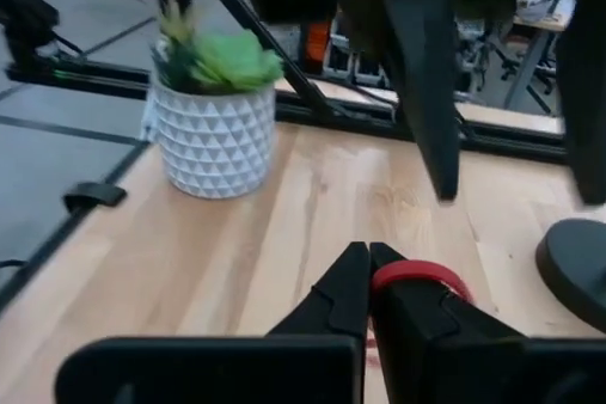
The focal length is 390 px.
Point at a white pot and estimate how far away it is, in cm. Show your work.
Pixel: (215, 128)
Edges: (158, 139), (273, 141)
Size in the image = sqrt((273 - 158)^2 + (141 - 139)^2) = 115 px
Physical size: about 12.3 cm
Depth = focal length * physical size / size in the image = 390 * 12.3 / 115 = 41.7 cm
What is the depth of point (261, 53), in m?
0.404
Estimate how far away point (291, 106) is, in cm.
61.0
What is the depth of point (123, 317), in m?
0.313
